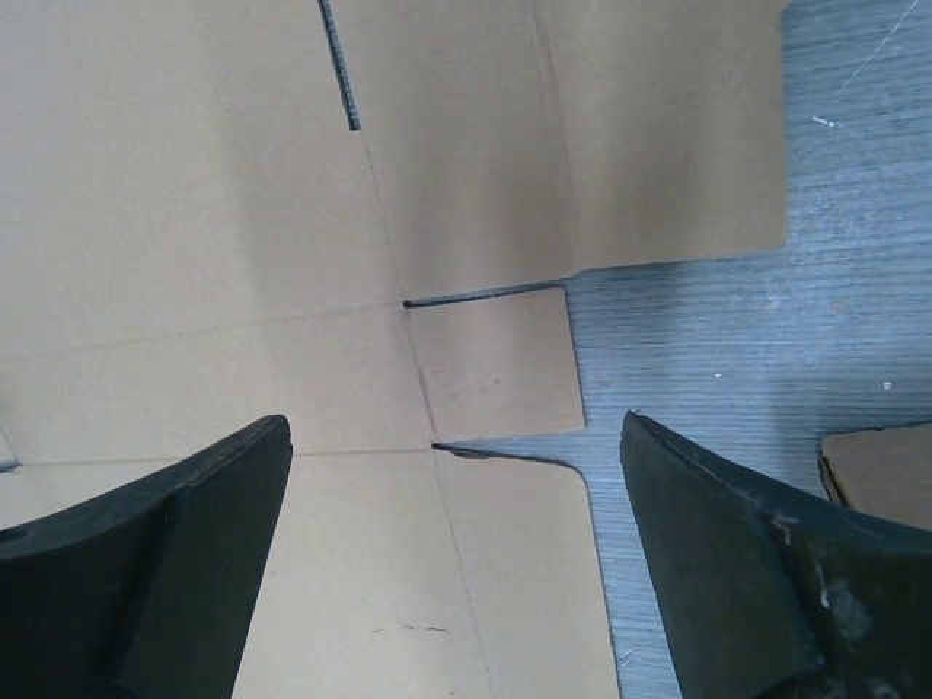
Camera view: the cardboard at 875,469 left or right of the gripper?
right

